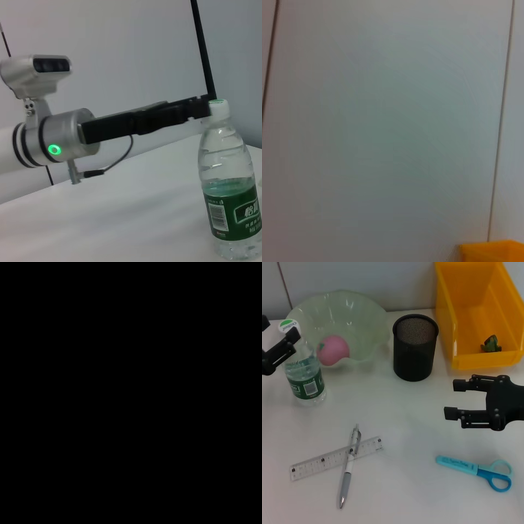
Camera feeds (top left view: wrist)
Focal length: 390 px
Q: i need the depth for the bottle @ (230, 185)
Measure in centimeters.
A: 40.7 centimeters
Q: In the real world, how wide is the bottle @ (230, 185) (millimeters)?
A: 58 millimeters
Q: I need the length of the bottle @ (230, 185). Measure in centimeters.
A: 17.7 centimeters
